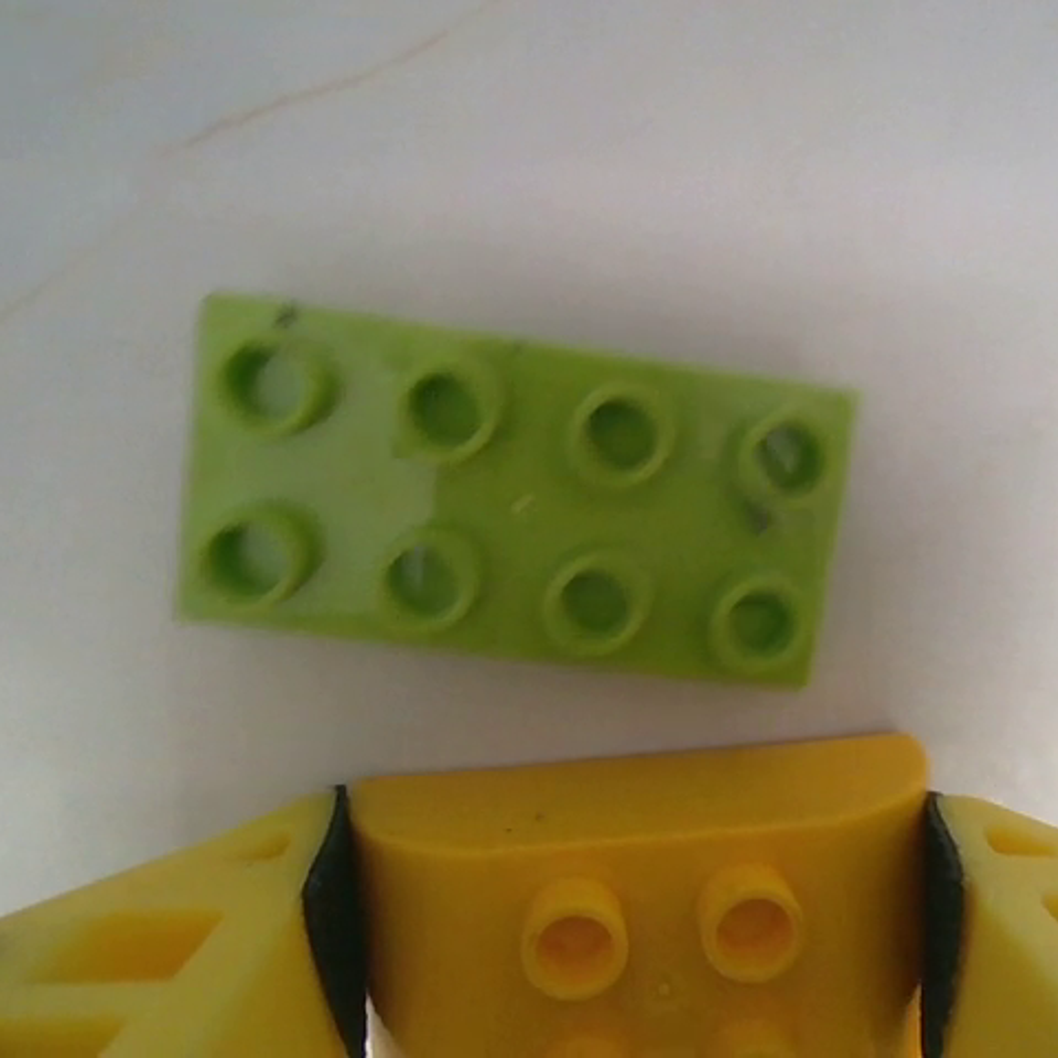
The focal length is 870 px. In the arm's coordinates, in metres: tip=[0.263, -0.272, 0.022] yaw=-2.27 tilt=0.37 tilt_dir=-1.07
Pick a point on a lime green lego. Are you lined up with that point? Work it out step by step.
Lime green lego: pixel (512, 519)
Spot straight below the gripper: (641, 850)
Offset right in the image ≈ -0.013 m
Offset up in the image ≈ 0.037 m
Image right, in the arm's axes = (cos(yaw), sin(yaw)) = (cos(-2.27), sin(-2.27)) = (-0.644, -0.765)
Image up, in the arm's axes = (-sin(yaw), cos(yaw)) = (0.765, -0.644)
Move = offset right · image right + offset up · image up = -0.013 · (-0.644, -0.765) + 0.037 · (0.765, -0.644) = (0.037, -0.014) m
New position = tip + move = (0.263, -0.272) + (0.037, -0.014) = (0.300, -0.286) m
Length of the move = √(0.037² + (-0.014)²) = 0.040 m
Lined up (within 0.02 m)? 0.040 ≥ 0.02, so no
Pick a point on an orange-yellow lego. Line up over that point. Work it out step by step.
Orange-yellow lego: pixel (640, 895)
Spot straight below the gripper: (641, 850)
Offset right in the image ≈ -0.003 m
Offset up in the image ≈ 0.004 m
Image right, in the arm's axes = (cos(yaw), sin(yaw)) = (cos(-2.27), sin(-2.27)) = (-0.644, -0.765)
Image up, in the arm's axes = (-sin(yaw), cos(yaw)) = (0.765, -0.644)
Move = offset right · image right + offset up · image up = -0.003 · (-0.644, -0.765) + 0.004 · (0.765, -0.644) = (0.005, 0.000) m
New position = tip + move = (0.263, -0.272) + (0.005, 0.000) = (0.268, -0.272) m
Length of the move = √(0.005² + 0.000²) = 0.005 m
Lined up to begin with (within 0.02 m)? 0.005 < 0.02, so yes
